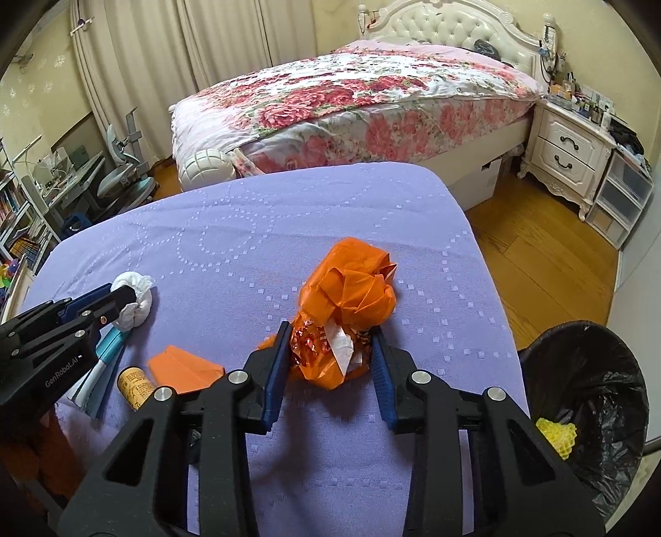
Q1. From this vantage point, how far off is the point at (236, 176)? Use a full sentence.
A1. The depth at the point at (236, 176) is 36.3cm.

Q2. Estimate the true distance between the point at (290, 72) and the point at (179, 125). Use a full sentence.
A2. The real-world distance between the point at (290, 72) and the point at (179, 125) is approximately 62.1cm.

Q3. Is it more than 37cm from the camera to the point at (457, 109)? (yes/no)
A3. yes

